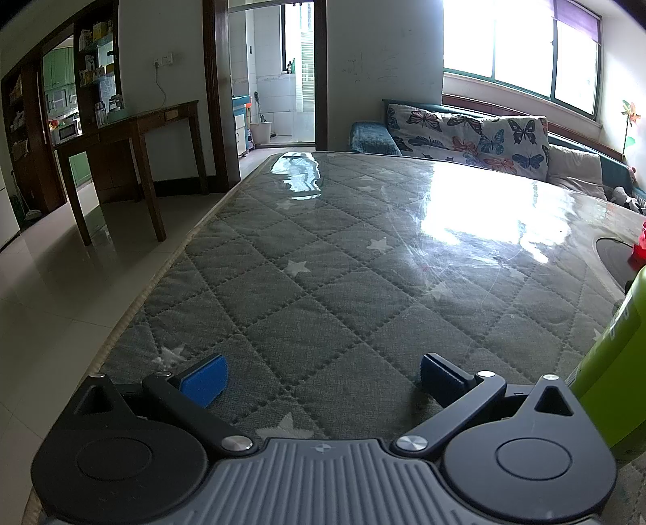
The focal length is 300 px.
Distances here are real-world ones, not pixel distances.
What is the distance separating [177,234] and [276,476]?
1.82 metres

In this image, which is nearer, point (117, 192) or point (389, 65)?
point (389, 65)

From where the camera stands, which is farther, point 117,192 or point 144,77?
point 117,192

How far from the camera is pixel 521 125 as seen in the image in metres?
1.35

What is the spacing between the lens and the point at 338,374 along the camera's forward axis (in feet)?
0.48

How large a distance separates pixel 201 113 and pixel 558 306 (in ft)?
7.25

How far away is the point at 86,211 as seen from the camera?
2.09 metres

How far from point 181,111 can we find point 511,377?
2050 mm

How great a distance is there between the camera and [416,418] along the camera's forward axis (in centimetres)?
12.5

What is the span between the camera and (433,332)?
16.7 centimetres

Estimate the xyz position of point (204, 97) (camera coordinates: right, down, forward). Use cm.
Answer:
(-81.7, -127.7, 163.9)

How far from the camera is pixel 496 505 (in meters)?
0.04

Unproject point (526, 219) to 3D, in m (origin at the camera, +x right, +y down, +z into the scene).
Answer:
(0.245, -0.078, 0.299)

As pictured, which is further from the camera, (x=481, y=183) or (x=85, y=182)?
(x=85, y=182)

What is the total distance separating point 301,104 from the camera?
3.21 meters

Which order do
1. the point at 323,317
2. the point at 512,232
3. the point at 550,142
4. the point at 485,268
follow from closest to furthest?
the point at 323,317
the point at 485,268
the point at 512,232
the point at 550,142

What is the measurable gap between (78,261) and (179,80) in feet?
4.57

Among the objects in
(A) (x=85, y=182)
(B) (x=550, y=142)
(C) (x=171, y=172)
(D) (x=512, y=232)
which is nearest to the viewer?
(D) (x=512, y=232)

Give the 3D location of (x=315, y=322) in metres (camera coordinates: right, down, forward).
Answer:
(-0.005, 0.022, 0.175)

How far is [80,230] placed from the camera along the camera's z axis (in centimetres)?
147.1

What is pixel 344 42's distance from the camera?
4.546 ft

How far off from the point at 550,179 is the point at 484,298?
1938 millimetres

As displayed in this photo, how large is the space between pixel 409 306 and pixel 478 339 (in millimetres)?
49
